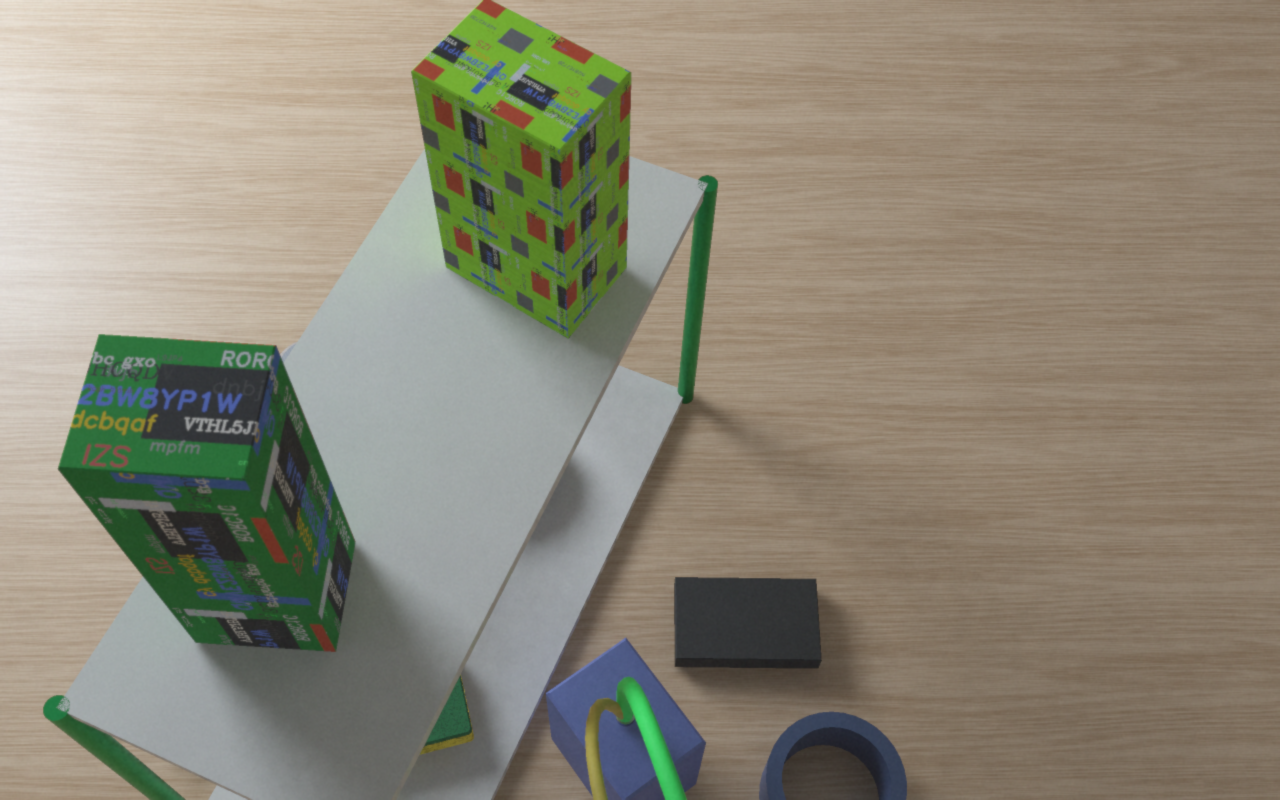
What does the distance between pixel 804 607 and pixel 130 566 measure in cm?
52.5

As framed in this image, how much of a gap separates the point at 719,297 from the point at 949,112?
316 millimetres

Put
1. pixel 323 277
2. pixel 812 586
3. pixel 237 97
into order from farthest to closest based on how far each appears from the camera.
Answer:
pixel 237 97 → pixel 323 277 → pixel 812 586

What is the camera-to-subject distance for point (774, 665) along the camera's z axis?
1.014 metres

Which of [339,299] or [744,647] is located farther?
[744,647]

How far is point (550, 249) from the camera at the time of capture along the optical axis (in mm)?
752

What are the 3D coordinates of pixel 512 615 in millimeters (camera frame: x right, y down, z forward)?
(-97, 165, 1026)

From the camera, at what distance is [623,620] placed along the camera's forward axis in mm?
1036

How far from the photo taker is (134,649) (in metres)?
0.722

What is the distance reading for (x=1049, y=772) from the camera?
3.236 feet

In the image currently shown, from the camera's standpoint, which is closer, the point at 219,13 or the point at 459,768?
the point at 459,768

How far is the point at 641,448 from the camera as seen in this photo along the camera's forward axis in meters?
1.099

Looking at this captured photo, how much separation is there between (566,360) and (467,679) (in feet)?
1.008

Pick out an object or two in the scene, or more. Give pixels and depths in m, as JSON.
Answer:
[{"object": "box", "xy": [527, 163], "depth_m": 0.697}]

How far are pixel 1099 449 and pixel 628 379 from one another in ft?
1.304

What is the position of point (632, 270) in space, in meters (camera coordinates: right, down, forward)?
(-0.005, -0.082, 0.851)

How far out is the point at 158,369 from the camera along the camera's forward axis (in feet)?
1.850

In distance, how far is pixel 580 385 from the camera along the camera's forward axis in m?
0.809
